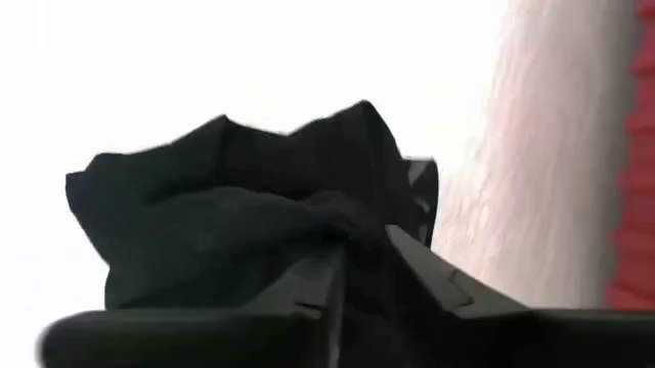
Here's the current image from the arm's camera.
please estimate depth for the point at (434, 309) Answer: About 67 millimeters
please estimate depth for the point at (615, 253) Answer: About 194 millimeters
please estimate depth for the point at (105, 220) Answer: About 127 millimeters
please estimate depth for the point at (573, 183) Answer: About 191 millimeters
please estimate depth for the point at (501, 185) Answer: About 188 millimeters
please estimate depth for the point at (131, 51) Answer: About 175 millimeters
